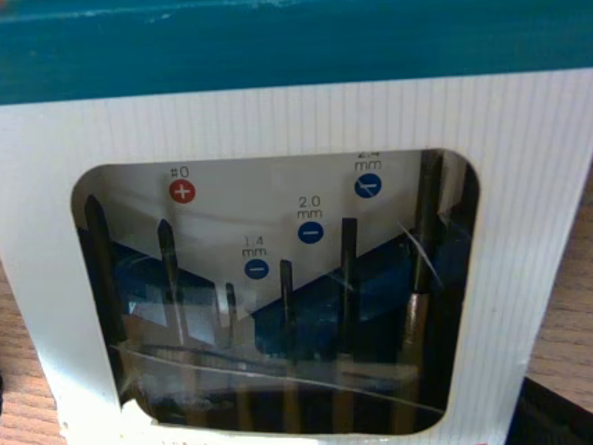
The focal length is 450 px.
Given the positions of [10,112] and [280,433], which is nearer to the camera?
[10,112]

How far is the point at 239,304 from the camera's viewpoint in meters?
0.08

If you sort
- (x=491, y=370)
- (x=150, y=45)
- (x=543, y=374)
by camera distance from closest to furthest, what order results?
(x=150, y=45)
(x=491, y=370)
(x=543, y=374)

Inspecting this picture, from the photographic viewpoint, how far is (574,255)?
0.09m

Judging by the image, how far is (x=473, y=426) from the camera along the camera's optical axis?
0.07m

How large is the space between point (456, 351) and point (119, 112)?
0.182 ft

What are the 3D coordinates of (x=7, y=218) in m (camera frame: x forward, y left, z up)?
(0.055, 0.038, 0.001)

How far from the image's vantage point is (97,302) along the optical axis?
0.201ft

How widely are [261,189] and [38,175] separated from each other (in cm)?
3.2

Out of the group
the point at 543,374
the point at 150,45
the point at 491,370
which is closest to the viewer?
the point at 150,45

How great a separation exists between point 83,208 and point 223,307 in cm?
2.9

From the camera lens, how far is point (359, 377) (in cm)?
7.4

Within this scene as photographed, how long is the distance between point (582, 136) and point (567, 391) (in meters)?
0.07

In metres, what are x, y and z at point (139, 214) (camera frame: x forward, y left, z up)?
(0.071, 0.026, 0.001)

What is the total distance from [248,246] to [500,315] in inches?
1.51

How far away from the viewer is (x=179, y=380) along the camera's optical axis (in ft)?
0.24

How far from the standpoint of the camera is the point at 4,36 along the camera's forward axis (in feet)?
0.15

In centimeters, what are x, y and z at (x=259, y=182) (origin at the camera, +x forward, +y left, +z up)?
(7.1, 0.6, 0.6)

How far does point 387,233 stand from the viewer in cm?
7.5

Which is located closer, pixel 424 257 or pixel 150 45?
pixel 150 45

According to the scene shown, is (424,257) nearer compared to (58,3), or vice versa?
(58,3)

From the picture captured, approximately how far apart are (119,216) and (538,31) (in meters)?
0.06

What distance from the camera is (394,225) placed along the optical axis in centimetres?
7.5
